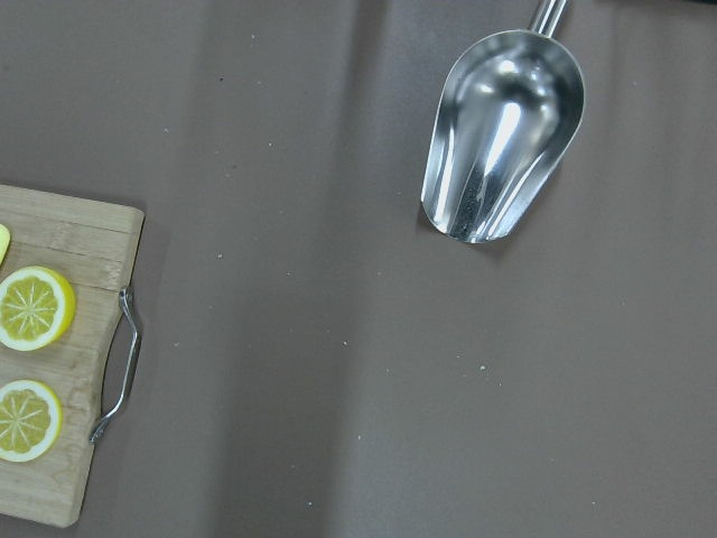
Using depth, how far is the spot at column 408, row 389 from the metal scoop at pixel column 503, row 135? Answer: The metal scoop at pixel column 503, row 135 lies at a distance from the spot at column 408, row 389 of about 19.6 cm.
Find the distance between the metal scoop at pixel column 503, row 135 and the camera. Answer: The metal scoop at pixel column 503, row 135 has a depth from the camera of 36.9 cm.
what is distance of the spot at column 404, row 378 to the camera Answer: The z-distance from the camera to the spot at column 404, row 378 is 38.2 cm.
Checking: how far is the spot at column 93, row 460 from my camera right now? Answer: In camera coordinates, the spot at column 93, row 460 has a depth of 38.9 cm.
